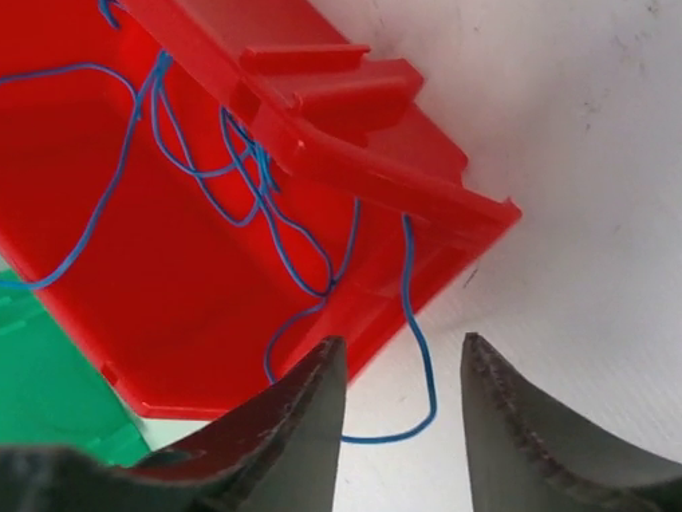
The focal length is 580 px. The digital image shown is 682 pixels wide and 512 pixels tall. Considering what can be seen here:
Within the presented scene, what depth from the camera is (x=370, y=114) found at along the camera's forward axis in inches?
6.03

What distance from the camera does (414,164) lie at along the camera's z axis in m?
0.165

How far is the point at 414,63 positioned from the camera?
0.601 ft

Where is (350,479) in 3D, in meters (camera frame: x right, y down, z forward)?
(0.004, 0.104, 0.266)

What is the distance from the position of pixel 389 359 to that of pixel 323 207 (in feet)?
0.219

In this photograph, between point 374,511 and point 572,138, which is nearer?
point 572,138

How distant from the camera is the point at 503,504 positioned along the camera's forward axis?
0.253 feet

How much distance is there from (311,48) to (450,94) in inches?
2.16

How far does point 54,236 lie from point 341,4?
0.125 m

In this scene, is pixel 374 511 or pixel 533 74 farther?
pixel 374 511

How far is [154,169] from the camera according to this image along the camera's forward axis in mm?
249

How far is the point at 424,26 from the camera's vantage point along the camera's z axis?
0.585ft

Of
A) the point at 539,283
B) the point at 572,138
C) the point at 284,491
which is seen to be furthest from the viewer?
the point at 539,283

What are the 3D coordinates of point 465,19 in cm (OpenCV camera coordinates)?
(3.7, -7.1, 17.0)

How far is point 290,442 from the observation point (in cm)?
7.9

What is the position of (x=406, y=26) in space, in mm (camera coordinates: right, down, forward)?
(21, -72, 181)

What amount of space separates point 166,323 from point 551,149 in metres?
0.142

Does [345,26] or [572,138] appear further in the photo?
[345,26]

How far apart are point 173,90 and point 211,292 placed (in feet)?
0.276

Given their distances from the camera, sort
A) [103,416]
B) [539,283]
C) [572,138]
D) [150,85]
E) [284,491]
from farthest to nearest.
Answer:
[103,416] > [150,85] > [539,283] > [572,138] > [284,491]

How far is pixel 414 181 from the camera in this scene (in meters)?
0.136

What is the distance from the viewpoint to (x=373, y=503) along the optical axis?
0.866 feet

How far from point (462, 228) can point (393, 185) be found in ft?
0.093
